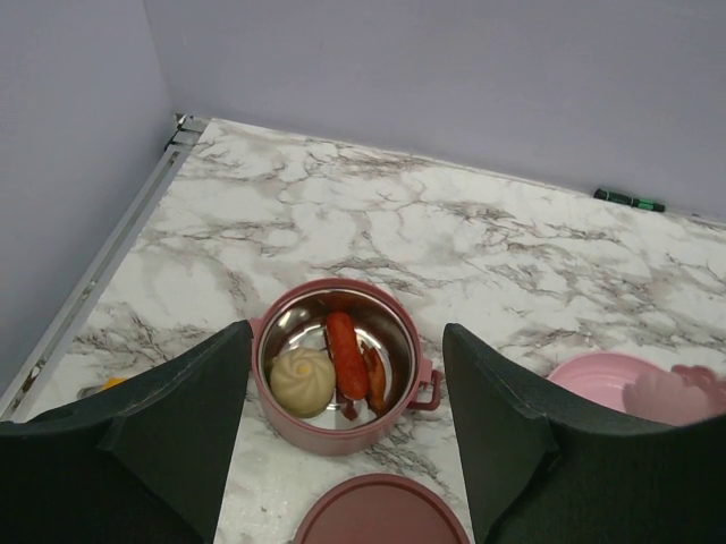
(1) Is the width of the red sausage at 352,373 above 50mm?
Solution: no
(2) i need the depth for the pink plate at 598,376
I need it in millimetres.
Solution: 456mm
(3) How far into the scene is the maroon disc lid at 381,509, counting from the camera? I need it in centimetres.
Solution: 36.5cm
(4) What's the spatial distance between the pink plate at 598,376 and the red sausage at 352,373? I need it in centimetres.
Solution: 26.1cm
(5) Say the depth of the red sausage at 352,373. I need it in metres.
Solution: 0.394m
